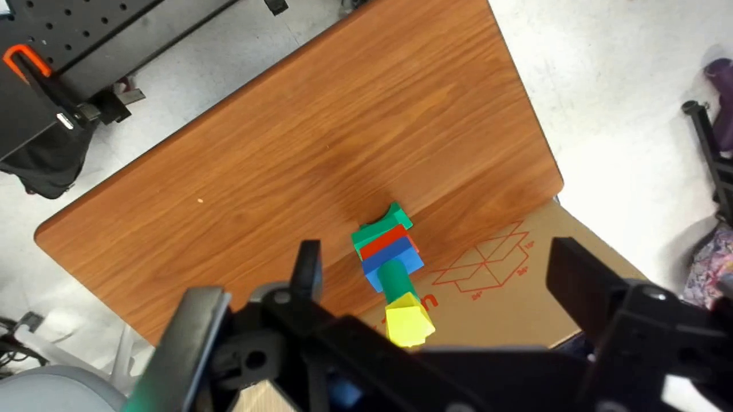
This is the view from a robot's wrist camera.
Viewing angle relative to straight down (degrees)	24
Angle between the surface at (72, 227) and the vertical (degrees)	90
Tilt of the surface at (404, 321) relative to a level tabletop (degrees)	28
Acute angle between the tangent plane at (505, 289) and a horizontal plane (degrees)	76
